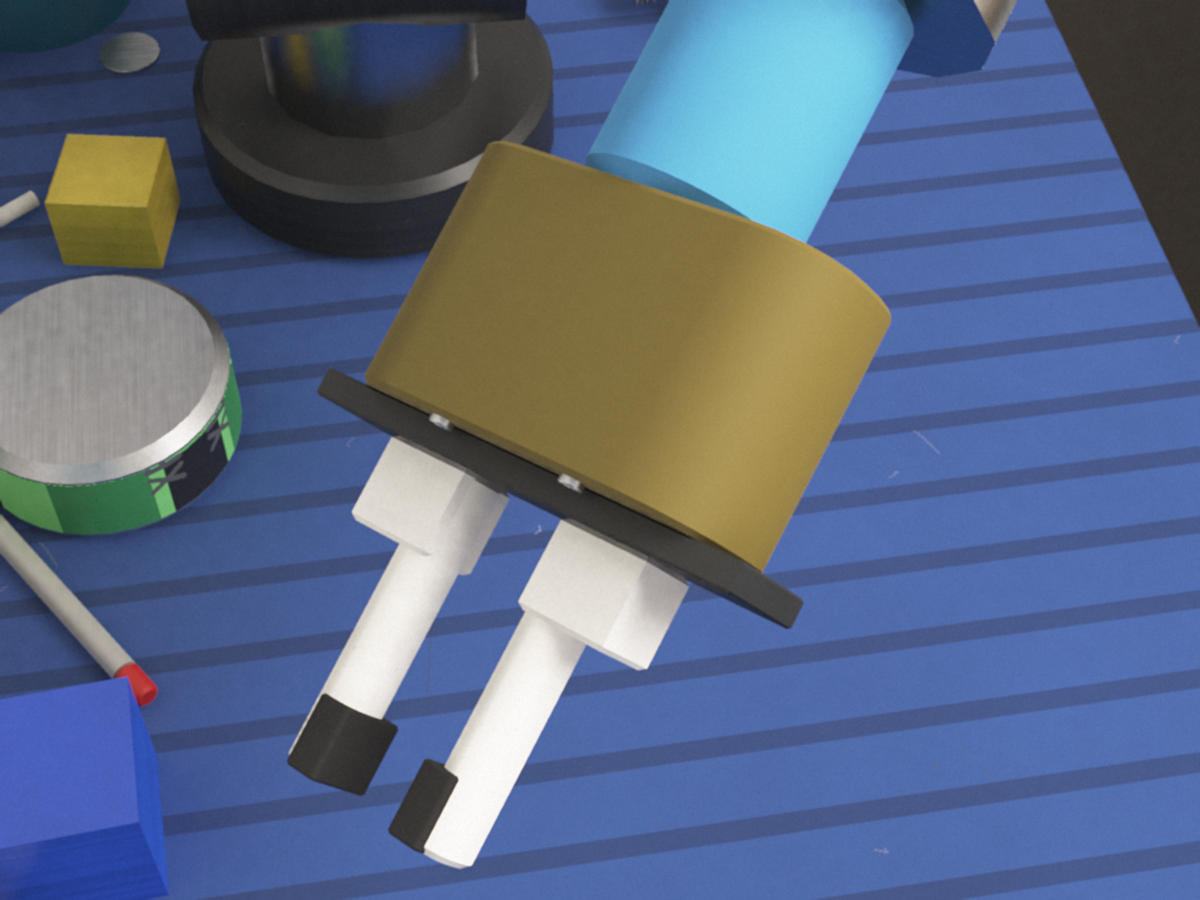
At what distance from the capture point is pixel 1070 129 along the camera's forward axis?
2.323 ft

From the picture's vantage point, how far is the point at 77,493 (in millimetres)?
570

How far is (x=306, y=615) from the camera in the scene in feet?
1.888

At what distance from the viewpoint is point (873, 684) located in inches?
22.11

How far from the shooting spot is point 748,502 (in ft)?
1.070

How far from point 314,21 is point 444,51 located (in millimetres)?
52

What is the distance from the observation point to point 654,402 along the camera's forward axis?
1.067 feet

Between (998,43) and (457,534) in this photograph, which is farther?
(998,43)

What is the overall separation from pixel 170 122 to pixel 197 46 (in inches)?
1.70

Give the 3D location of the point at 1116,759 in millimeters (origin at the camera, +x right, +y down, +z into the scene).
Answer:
(149, 89, 547)

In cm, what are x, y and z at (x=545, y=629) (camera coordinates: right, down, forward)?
(-1.0, 3.2, 33.9)

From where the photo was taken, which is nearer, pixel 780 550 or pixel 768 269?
pixel 768 269

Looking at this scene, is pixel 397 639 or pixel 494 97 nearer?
pixel 397 639

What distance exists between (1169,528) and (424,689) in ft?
0.781

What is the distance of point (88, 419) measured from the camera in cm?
57.7

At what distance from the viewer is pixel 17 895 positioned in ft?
1.644

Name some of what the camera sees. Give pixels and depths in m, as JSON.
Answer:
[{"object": "can", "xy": [112, 405], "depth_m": 0.580}, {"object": "coin", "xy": [129, 53], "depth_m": 0.729}]

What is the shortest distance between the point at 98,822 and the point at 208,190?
10.90 inches
